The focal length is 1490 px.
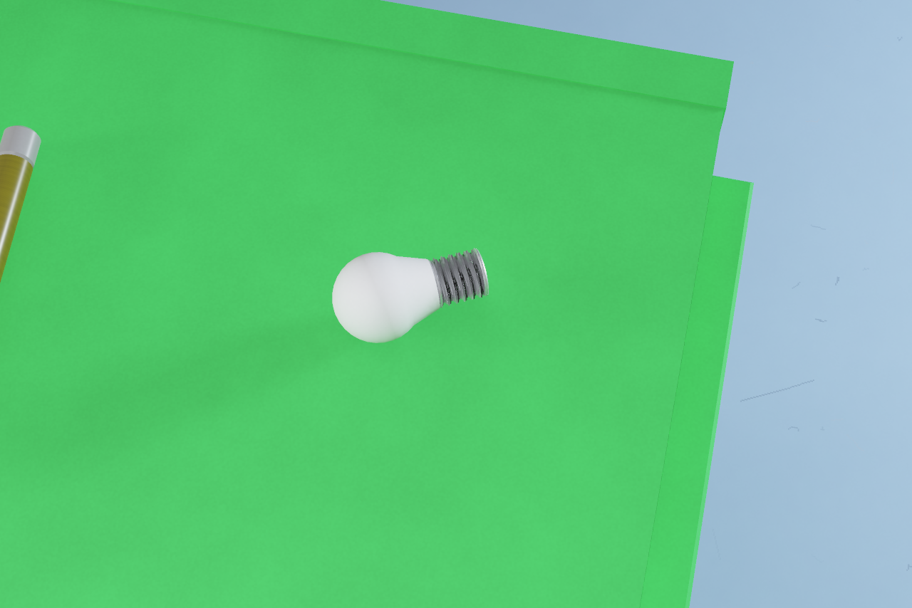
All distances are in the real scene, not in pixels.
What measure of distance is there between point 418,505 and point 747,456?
19.27 inches

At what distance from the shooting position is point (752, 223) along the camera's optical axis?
2.838 feet

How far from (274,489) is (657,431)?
8.8cm

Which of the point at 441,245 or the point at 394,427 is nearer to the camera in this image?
the point at 394,427

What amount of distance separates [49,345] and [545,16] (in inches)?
25.14

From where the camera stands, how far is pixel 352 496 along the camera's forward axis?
0.333 meters

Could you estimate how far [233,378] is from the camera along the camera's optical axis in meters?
0.348

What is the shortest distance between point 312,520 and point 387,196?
8.7 cm

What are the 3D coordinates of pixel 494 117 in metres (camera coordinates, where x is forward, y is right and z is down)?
(0.385, 0.010, -0.048)

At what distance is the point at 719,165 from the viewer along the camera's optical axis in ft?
2.904

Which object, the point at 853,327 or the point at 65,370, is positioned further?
the point at 853,327

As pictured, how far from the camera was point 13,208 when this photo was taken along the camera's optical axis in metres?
0.363

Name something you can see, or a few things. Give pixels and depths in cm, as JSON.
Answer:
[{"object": "bulb", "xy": [402, 291], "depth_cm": 33.8}]

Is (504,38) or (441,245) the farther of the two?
(504,38)

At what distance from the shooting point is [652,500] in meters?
0.333

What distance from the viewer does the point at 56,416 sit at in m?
0.343

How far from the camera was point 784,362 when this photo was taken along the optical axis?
82.0 centimetres

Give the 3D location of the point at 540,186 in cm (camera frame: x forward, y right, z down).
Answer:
(37.5, 2.1, -3.0)
